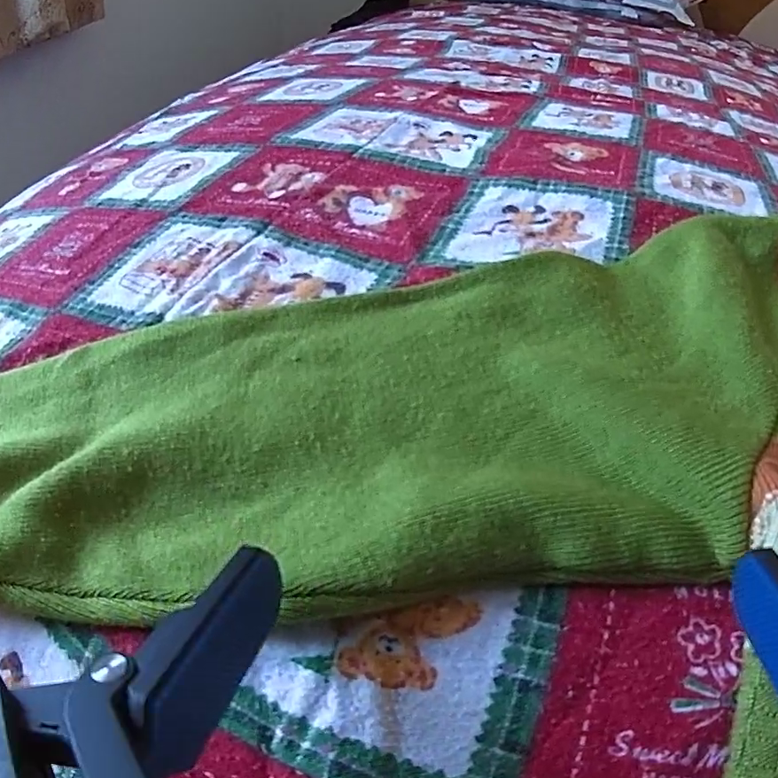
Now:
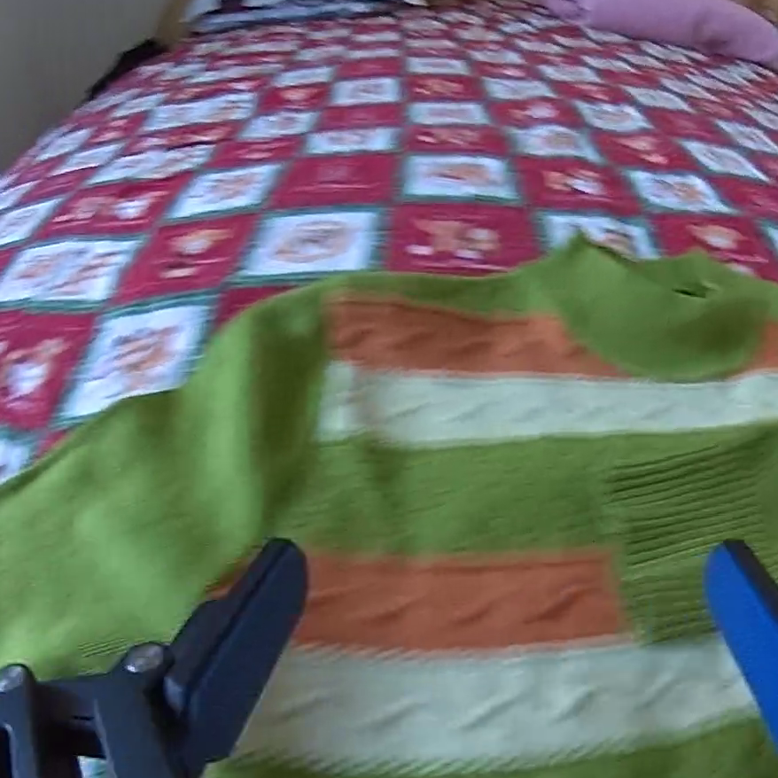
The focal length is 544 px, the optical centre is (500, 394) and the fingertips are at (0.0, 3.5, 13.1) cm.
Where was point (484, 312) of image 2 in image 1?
out of view
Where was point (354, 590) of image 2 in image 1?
out of view
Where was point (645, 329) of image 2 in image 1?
out of view
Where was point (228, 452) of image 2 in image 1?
[713, 334]
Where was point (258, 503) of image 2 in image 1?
[766, 389]
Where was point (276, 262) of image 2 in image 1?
[679, 192]
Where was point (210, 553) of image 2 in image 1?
[721, 425]
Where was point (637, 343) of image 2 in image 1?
out of view
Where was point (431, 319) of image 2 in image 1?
out of view
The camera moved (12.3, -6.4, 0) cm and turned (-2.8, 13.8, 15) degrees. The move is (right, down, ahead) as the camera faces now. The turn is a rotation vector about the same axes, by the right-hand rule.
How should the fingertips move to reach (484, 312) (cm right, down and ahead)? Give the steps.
In image 1: out of view, so can't triangulate
Estimated depth ≈ 25.4 cm
Right of the camera = (x - centre x) × depth / focal length = (484 - 500) × 25.4 / 544 = -0.7 cm
Down from the camera = (y - centre y) × depth / focal length = (312 - 394) × 25.4 / 544 = -3.8 cm
Offset = (right, down, depth) - fingertips = (-0.7, -3.8, 25.4) - (0.0, 3.5, 13.1) = (-0.7, -7.3, 12.3) cm
Between the fingers? no
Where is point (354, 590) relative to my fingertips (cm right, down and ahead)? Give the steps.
In image 1: out of view, so can't triangulate
Estimated depth ≈ 16.2 cm
Right of the camera ≈ -4.7 cm
Down from the camera ≈ 6.3 cm
Offset = (right, down, depth) - fingertips = (-4.7, 6.3, 16.2) - (0.0, 3.5, 13.1) = (-4.7, 2.8, 3.1) cm
Between the fingers? no
